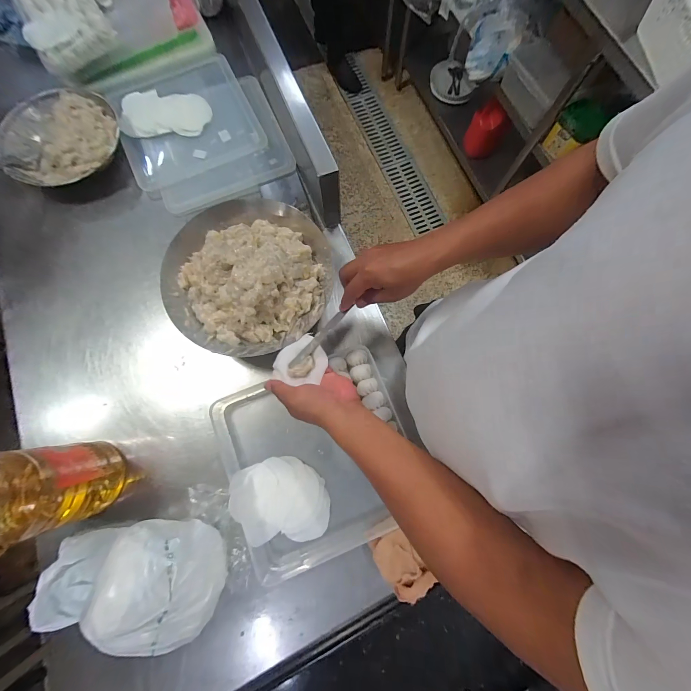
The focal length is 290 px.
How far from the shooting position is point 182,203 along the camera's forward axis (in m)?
0.631

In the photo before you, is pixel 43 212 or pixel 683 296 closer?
pixel 683 296

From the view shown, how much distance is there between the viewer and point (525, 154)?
3.640ft

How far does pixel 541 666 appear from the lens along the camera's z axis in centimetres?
21.6

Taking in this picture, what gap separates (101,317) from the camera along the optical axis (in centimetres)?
56.9

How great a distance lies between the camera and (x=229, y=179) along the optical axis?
0.645 metres

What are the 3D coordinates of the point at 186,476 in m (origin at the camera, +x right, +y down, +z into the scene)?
(-0.279, 0.231, 0.512)

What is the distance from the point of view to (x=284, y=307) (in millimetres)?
532

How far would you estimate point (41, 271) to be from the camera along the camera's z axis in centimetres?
56.9

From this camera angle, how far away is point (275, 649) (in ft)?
1.476

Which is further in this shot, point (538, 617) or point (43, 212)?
point (43, 212)

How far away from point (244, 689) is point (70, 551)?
339mm

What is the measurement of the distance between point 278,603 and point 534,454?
1.632 ft

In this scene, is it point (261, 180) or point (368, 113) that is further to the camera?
point (368, 113)

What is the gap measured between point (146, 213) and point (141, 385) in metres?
0.368

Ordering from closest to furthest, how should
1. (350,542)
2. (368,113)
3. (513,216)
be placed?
1. (513,216)
2. (350,542)
3. (368,113)

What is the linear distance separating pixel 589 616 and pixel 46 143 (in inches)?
41.62

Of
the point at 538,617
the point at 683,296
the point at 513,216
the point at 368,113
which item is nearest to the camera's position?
the point at 683,296

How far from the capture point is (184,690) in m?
0.434

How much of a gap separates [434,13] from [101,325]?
1787mm

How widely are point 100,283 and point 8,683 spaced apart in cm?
128.8

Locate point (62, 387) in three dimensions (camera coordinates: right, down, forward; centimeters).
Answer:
(-52.6, 7.8, 54.1)

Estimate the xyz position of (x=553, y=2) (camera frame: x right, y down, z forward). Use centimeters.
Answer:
(68.2, -112.5, 95.6)
